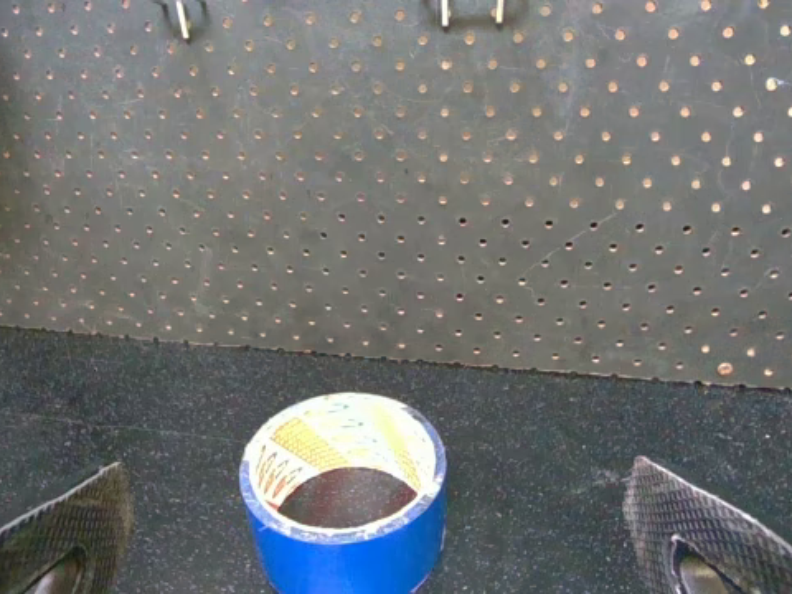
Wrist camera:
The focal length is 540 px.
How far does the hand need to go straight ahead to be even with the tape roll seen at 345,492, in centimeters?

Looks like 13.2 cm.

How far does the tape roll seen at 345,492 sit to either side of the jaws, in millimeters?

It's 20 mm to the left.

